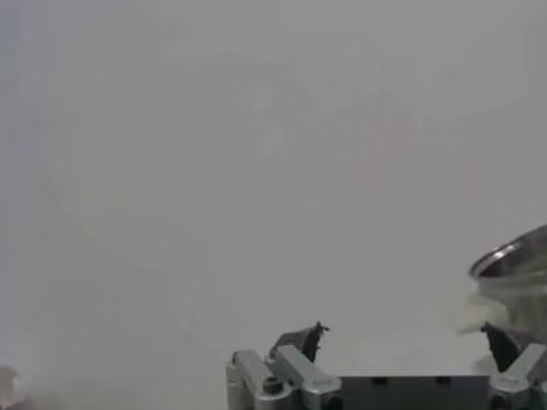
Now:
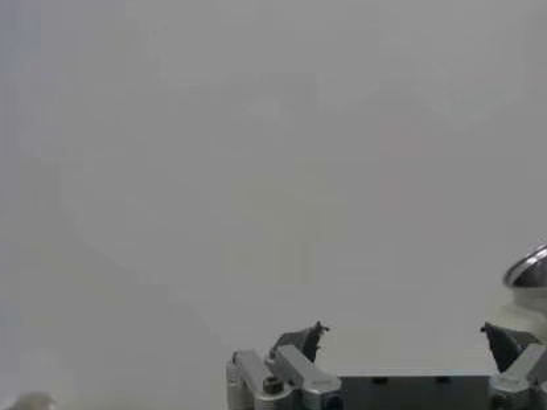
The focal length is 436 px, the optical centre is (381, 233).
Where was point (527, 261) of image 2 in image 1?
[495, 254]
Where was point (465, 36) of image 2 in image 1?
[451, 32]
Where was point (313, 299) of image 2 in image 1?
[288, 285]
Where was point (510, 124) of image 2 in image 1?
[491, 122]
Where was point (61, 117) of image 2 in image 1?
[38, 88]
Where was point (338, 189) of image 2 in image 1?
[318, 177]
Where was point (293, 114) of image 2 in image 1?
[276, 99]
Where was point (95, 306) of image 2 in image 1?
[66, 282]
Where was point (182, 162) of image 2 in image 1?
[162, 141]
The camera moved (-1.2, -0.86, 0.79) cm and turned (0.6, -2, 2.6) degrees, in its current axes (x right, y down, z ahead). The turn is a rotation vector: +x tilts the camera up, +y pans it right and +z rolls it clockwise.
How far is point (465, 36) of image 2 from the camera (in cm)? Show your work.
Same point in image 1: (451, 32)
Lens distortion: small
With the camera's turn undone = (451, 32) rotated by (-0.6, 2, -2.6) degrees = (457, 33)
Disparity in x = 457 - 465 = -8 px, too small to triangulate
Depth by eye ≈ 70.7 cm
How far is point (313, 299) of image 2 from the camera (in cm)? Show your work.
Same point in image 1: (288, 285)
Lens distortion: small
With the camera's turn undone = (288, 285) rotated by (-0.6, 2, -2.6) degrees = (306, 293)
Disparity in x = 306 - 313 = -7 px, too small to triangulate
Depth by eye ≈ 67.2 cm
